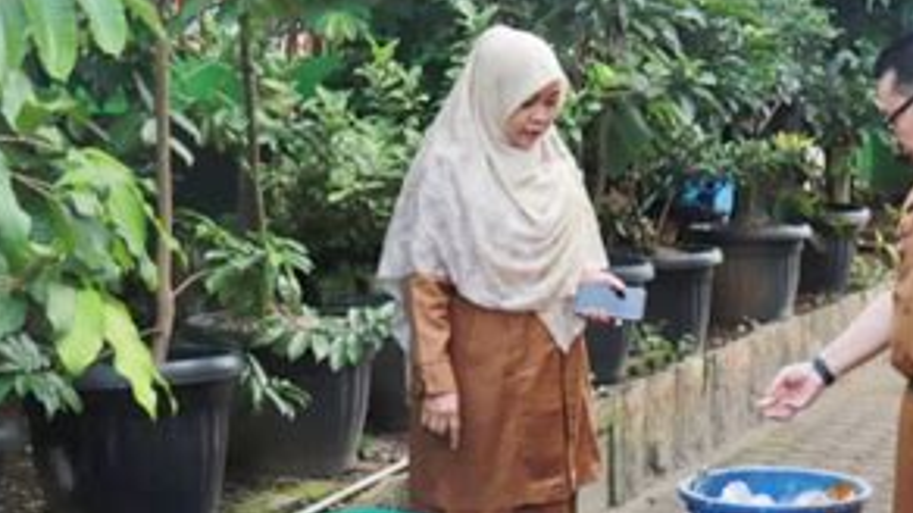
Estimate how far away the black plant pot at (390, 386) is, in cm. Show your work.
Edges: (395, 338), (384, 434)
True size ≈ 34.5 cm
Size in pixels = √((395 − 384)² + (434 − 338)²) = 97 px
Focal length ≈ 1800 px
Depth = focal length × true size ÷ size in pixels = 1800 × 34.5 ÷ 97 = 640.2 cm
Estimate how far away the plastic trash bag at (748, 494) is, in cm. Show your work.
Edges: (720, 492), (776, 502)
True size ≈ 14.2 cm
Size in pixels = √((776 − 720)² + (502 − 492)²) = 57 px
Depth = focal length × true size ÷ size in pixels = 1800 × 14.2 ÷ 57 = 448.4 cm
